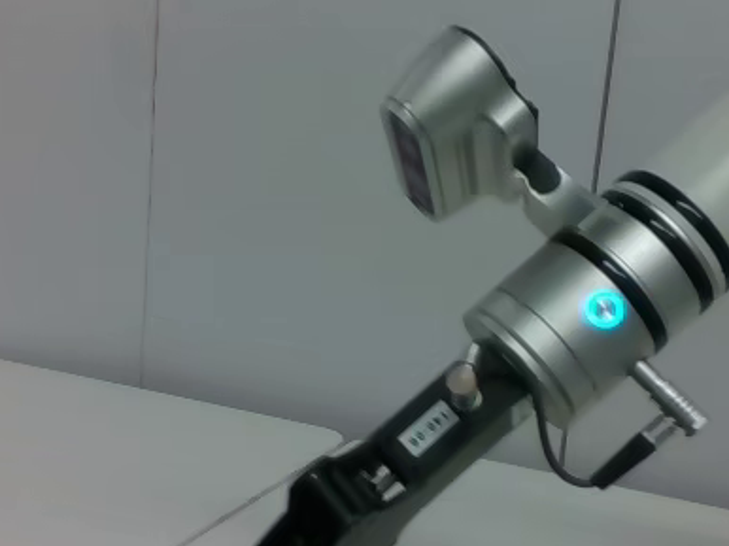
[INFO] camera range to pixel [274, 458]: 86.3 centimeters
[INFO] pixel [465, 85] camera distance: 51.4 centimeters
[INFO] pixel [342, 293] depth (from camera): 96.0 centimeters
